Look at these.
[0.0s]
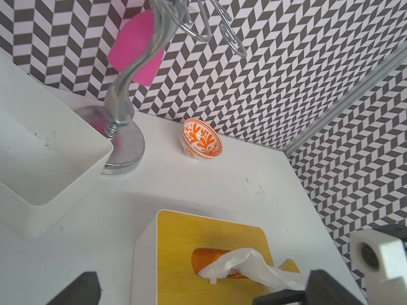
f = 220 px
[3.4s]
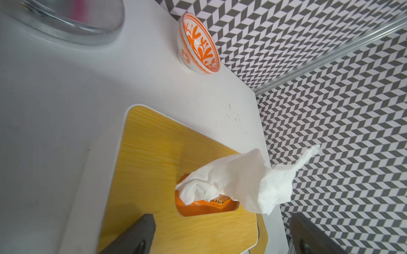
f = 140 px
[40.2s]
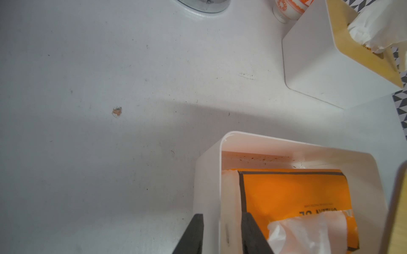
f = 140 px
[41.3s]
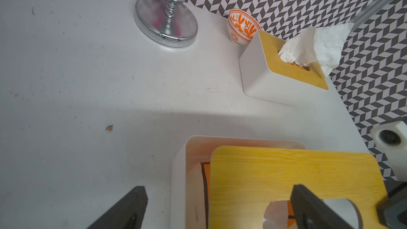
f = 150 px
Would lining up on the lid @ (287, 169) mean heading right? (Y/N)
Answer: Y
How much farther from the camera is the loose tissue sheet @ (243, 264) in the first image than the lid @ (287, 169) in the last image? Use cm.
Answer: 12 cm
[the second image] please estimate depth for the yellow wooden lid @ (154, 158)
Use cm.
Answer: 11 cm
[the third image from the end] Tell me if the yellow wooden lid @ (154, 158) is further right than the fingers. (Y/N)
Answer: N
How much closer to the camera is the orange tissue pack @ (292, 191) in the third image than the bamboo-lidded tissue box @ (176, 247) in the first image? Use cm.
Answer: 15 cm
